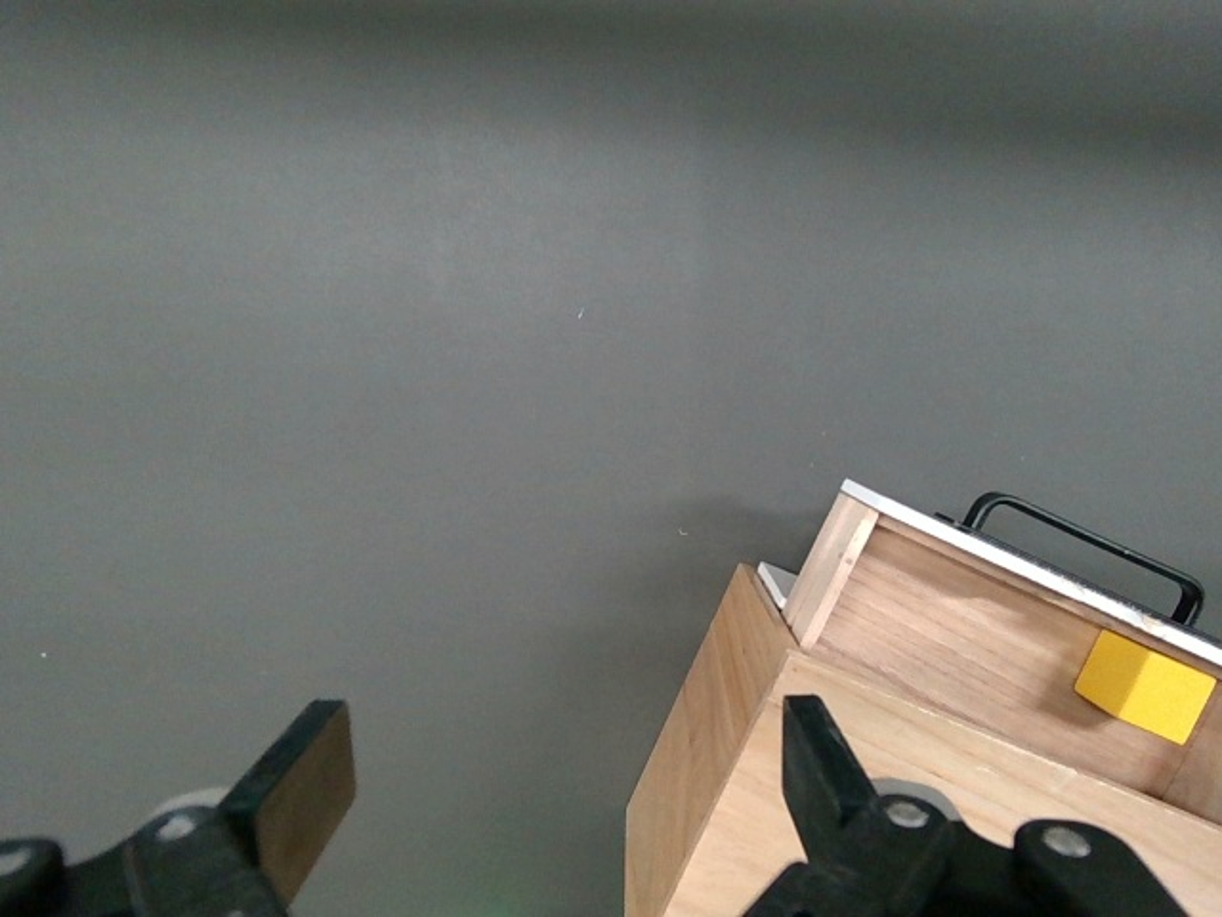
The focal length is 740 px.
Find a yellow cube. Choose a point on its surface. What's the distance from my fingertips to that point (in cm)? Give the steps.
Where the fingertips would meet: pixel (570, 746), depth ≈ 16.4 cm
Yellow cube: pixel (1148, 688), depth ≈ 47.4 cm
Ahead = object depth − fingertip depth = 47.4 − 16.4 = 31.0 cm
Right of the fingertips ≈ 35.4 cm
Down from the fingertips ≈ 8.1 cm
Distance = √(ahead² + right² + down²) = √(31.0² + 35.4² + 8.1²) = 47.7 cm
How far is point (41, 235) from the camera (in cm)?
61.9
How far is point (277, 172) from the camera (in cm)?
60.7
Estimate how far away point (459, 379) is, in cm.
62.9
